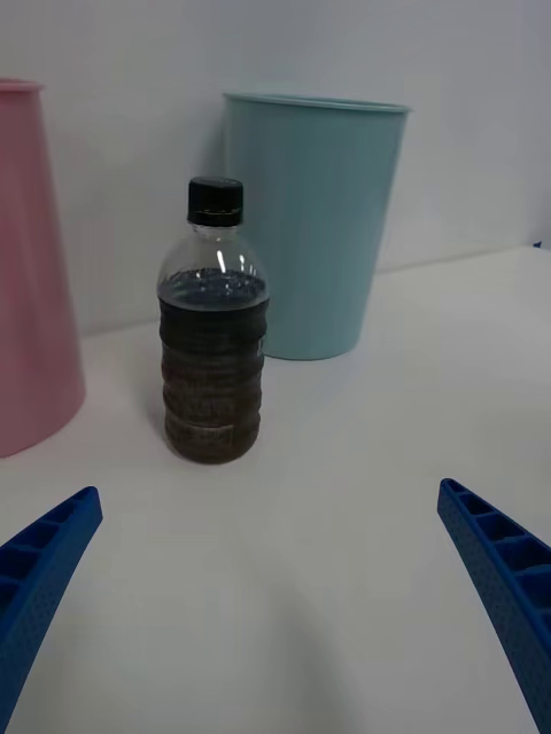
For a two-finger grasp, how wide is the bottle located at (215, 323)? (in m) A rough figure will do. 0.06 m.
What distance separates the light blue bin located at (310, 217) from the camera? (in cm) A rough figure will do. 37 cm.
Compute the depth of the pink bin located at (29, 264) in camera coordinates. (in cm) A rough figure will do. 27 cm.
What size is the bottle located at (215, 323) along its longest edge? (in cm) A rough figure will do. 18 cm.
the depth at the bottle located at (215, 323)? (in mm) 258 mm.
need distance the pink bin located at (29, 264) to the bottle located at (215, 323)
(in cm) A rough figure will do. 12 cm.
